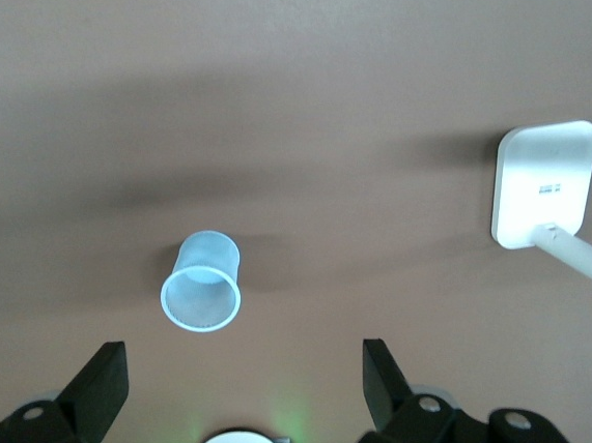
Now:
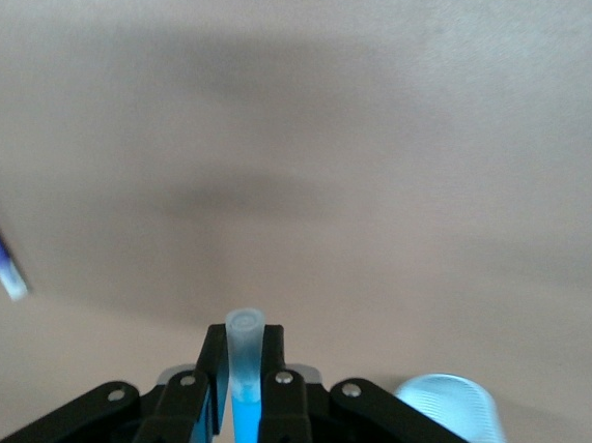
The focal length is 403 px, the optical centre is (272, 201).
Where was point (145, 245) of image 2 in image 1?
out of view
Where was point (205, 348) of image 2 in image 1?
on the gripper
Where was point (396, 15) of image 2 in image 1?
[59, 16]
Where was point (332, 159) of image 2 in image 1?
[64, 113]
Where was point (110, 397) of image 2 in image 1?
on the gripper
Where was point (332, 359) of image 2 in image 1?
[128, 248]
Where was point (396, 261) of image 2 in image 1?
[132, 166]
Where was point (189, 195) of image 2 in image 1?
out of view
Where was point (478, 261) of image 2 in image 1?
[177, 150]
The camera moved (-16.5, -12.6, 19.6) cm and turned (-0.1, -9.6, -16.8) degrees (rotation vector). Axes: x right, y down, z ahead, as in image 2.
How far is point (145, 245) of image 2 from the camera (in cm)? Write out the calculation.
In image 1: out of view, so can't triangulate
Estimated depth ≈ 35.8 cm
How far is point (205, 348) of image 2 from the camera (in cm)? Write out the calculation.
In image 1: it moves with the camera, so can't triangulate
Estimated depth ≈ 14.1 cm
